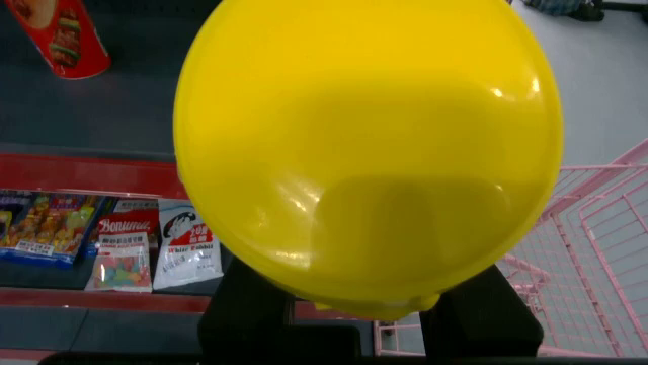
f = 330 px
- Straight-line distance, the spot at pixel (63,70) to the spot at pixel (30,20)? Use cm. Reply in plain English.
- The direct distance between the spot at pixel (63,70) and the spot at pixel (30,20) works out to 5.8 centimeters.
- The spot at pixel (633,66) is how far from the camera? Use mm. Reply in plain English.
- From the lens, the spot at pixel (633,66) is about 2171 millimeters away.
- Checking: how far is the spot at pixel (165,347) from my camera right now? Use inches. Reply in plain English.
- Seen from the camera, the spot at pixel (165,347) lies at a depth of 38.6 inches.
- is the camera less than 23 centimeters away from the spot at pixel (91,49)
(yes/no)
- No.
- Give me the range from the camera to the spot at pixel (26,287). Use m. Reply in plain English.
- Relative to the camera, the spot at pixel (26,287) sits at a depth of 0.669 meters.
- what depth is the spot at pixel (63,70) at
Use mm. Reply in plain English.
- Looking through the camera, the spot at pixel (63,70) is about 404 millimeters away.
